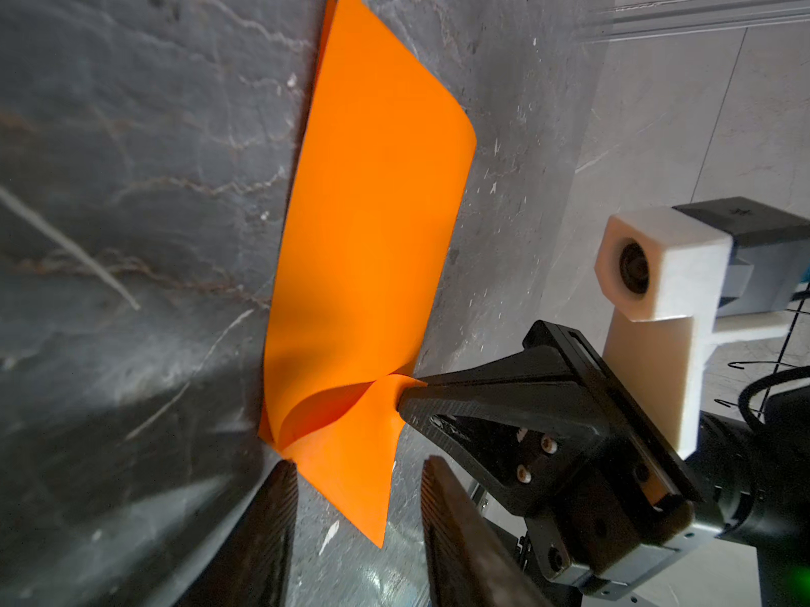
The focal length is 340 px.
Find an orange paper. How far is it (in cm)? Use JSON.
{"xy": [390, 140], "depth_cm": 10.7}
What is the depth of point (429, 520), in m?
0.083
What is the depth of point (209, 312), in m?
0.071
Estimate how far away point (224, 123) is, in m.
0.063
